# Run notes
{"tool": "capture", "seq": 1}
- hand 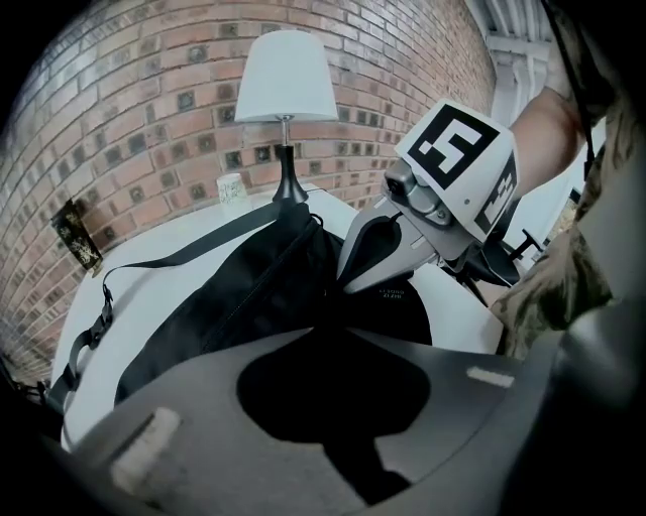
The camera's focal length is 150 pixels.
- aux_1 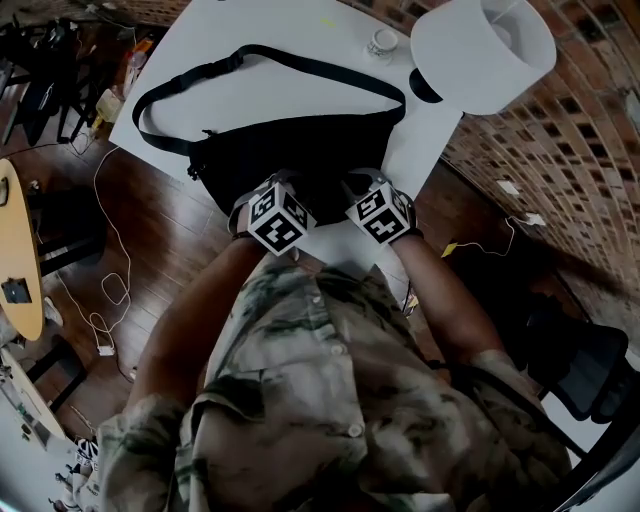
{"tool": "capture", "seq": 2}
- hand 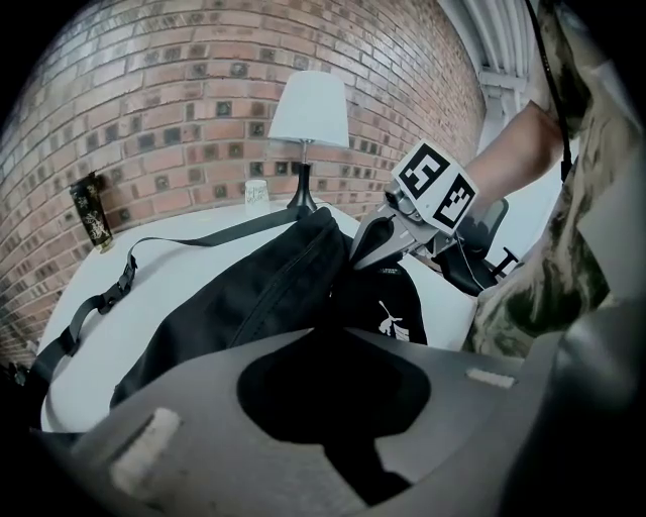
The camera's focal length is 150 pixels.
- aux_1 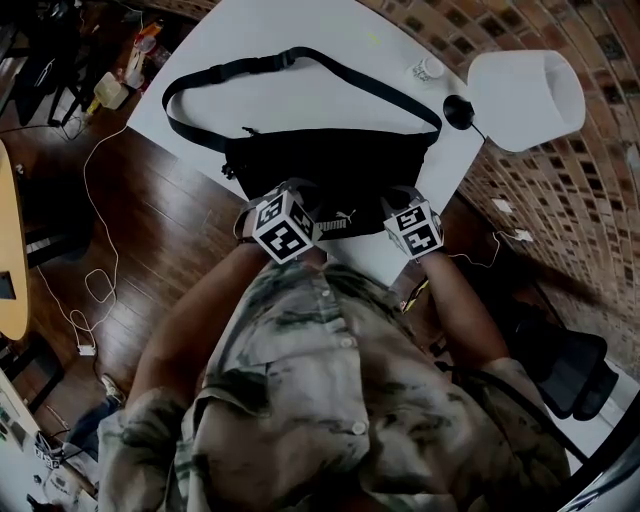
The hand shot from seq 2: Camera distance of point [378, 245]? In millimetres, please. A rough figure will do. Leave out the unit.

205

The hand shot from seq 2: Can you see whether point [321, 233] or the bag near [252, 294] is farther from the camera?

point [321, 233]

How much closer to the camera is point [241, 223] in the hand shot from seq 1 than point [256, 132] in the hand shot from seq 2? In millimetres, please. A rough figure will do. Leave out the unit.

84

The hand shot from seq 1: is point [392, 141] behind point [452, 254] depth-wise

yes

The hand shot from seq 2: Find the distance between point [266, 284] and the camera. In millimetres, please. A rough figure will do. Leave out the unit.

122

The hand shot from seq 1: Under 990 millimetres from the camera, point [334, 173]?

yes

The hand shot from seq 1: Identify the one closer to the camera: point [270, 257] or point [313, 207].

point [270, 257]

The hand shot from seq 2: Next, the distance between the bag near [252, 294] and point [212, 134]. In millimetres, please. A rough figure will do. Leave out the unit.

474

